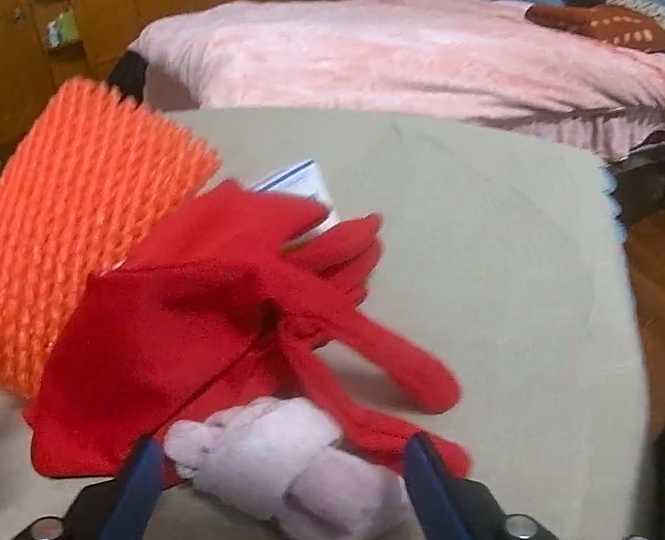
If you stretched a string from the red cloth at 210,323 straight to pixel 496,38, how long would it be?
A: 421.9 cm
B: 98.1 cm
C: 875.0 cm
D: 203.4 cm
B
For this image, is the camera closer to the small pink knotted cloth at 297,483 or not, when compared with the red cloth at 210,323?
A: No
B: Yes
B
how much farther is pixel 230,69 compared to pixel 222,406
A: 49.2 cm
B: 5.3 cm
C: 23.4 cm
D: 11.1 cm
A
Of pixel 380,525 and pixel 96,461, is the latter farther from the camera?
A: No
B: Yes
B
